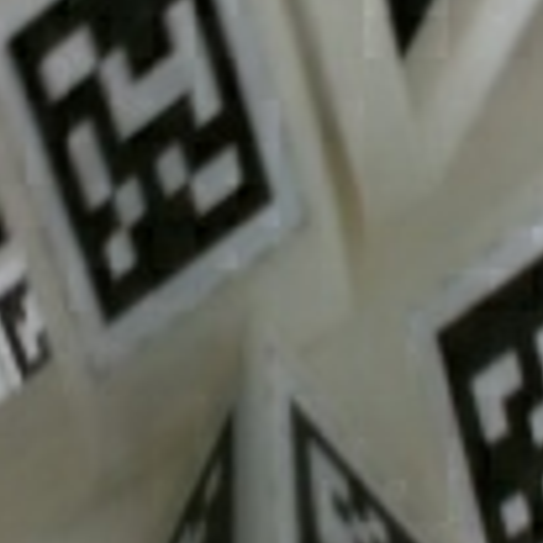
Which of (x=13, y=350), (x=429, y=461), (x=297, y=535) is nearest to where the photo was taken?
(x=297, y=535)

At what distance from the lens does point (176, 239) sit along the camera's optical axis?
8.9 cm

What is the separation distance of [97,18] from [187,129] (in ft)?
0.036

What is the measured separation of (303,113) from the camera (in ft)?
0.284

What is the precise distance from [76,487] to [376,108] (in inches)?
1.70

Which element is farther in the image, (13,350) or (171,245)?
(13,350)

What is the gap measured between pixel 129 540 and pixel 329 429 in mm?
25

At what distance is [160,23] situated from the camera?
8.3 cm

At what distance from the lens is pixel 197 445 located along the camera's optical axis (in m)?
0.093

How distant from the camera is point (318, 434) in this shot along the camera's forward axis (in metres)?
0.088

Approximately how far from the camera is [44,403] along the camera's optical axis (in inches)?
4.53

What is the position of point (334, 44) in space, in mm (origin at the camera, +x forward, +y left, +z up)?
(93, -7, 14)

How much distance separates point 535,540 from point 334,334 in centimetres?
2.8

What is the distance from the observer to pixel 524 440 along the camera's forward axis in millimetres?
95

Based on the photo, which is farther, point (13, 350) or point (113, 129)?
point (13, 350)

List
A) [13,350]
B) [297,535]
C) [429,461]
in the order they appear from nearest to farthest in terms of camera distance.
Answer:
[297,535] → [429,461] → [13,350]

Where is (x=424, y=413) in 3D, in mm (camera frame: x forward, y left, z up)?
(94, -17, -9)

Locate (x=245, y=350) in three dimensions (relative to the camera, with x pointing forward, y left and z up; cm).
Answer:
(9.1, 0.3, -0.5)

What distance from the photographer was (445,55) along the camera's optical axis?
9.5 cm

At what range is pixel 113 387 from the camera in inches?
3.66

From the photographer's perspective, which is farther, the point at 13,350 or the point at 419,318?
the point at 13,350

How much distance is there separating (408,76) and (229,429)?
0.110ft

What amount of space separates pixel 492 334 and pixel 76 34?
48mm
